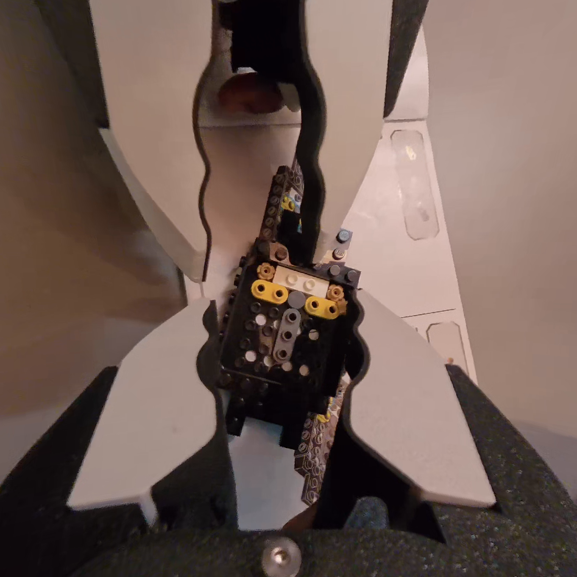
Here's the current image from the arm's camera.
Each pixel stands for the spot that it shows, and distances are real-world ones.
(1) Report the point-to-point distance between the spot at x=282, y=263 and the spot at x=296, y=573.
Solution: 11.6cm
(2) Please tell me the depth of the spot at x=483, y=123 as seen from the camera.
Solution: 19.0cm
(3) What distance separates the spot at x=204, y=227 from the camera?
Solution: 11.1cm
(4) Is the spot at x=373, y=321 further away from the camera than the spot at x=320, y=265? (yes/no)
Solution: No
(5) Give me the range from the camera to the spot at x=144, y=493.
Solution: 5.8cm
